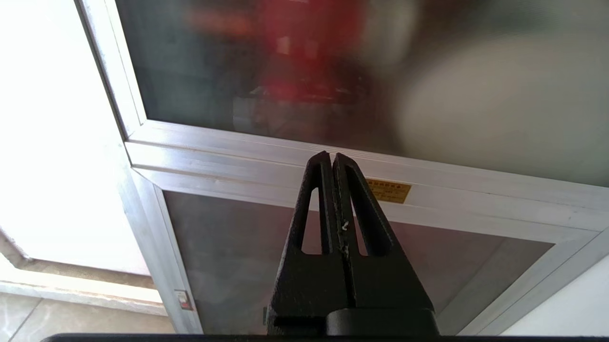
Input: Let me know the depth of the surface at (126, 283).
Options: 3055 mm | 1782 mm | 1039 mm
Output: 1039 mm
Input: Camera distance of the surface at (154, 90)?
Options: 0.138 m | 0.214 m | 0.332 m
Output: 0.332 m
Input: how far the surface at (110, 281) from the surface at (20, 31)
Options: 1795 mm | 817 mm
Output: 817 mm
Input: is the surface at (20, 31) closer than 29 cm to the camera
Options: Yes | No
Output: No
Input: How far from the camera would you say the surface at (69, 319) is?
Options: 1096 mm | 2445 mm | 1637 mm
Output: 1096 mm
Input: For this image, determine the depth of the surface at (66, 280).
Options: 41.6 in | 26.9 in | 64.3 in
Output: 41.6 in
